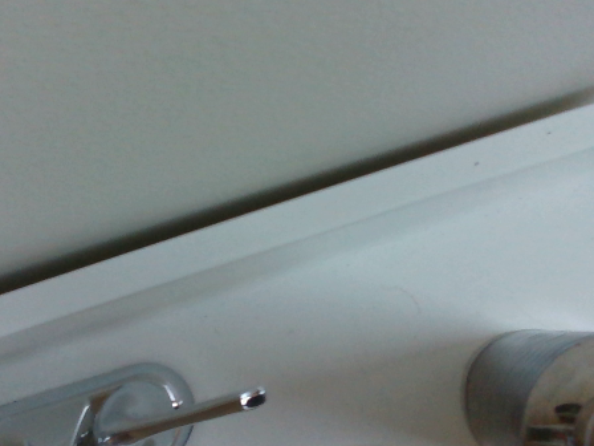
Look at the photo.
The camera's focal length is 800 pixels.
Question: Which of these two is further from the camera: pixel (560, 307), the faucet handle at (173, 416)?
Answer: pixel (560, 307)

Question: Guess how far pixel (353, 400) is from the lens. I need it in metres. No need to be exact. Digits only.
Answer: 0.37

Question: How far into the scene is pixel (102, 325), counting from the camera in metres? No need to be exact. Digits only.
Answer: 0.37

Question: How far is the faucet handle at (173, 416) to pixel (353, 400) in metres? No need to be exact. Digits only.
Answer: 0.10

Question: distance camera pixel (440, 242)
I need it in metres. No need to be exact. Digits only.
Answer: 0.37

